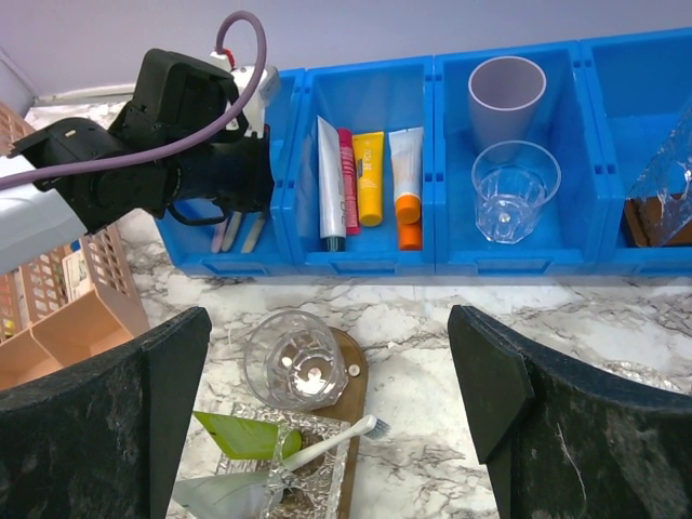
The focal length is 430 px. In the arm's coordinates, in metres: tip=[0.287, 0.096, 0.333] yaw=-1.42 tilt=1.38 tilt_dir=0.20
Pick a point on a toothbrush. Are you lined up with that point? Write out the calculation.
Toothbrush: pixel (369, 426)
Going straight down, the gripper lands at: (406, 426)
Error right in the image ≈ -0.011 m
Error up in the image ≈ -0.020 m
Image right, in the arm's axes = (cos(yaw), sin(yaw)) = (cos(-1.42), sin(-1.42)) = (0.150, -0.989)
Image up, in the arm's axes = (-sin(yaw), cos(yaw)) = (0.989, 0.150)
Move = error right × image right + error up × image up = -0.011 × (0.150, -0.989) + (-0.020) × (0.989, 0.150) = (-0.021, 0.008) m
Target = tip + move = (0.287, 0.096) + (-0.021, 0.008) = (0.266, 0.104) m
Distance to move = √((-0.021)² + 0.008²) = 0.022 m
Lined up (within 0.02 m)? 0.022 ≥ 0.02, so no
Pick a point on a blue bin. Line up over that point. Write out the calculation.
Blue bin: pixel (385, 96)
Going straight down, the gripper lands at: (406, 426)
Error right in the image ≈ 0.009 m, after correcting for the viewing angle (in raw pixels, the point is left of the landing spot)
Error up in the image ≈ 0.377 m
Image right, in the arm's axes = (cos(yaw), sin(yaw)) = (cos(-1.42), sin(-1.42)) = (0.150, -0.989)
Image up, in the arm's axes = (-sin(yaw), cos(yaw)) = (0.989, 0.150)
Move = error right × image right + error up × image up = 0.009 × (0.150, -0.989) + 0.377 × (0.989, 0.150) = (0.374, 0.048) m
Target = tip + move = (0.287, 0.096) + (0.374, 0.048) = (0.661, 0.144) m
Distance to move = √(0.374² + 0.048²) = 0.377 m
Lined up already (within 0.02 m)? 0.377 ≥ 0.02, so no
